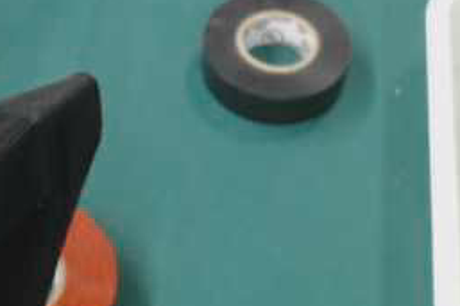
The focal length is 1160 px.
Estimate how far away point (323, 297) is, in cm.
44.4
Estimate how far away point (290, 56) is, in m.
0.518
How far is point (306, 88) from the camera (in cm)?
48.9
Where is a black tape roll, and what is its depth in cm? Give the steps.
Location: (274, 90)
Opposite edges: (204, 56), (349, 56)
Size in pixels = 349 - 204 = 145 px
Real size ~ 6.3 cm
Depth = focal length * real size / size in pixels = 1160 * 6.3 / 145 = 50.4 cm
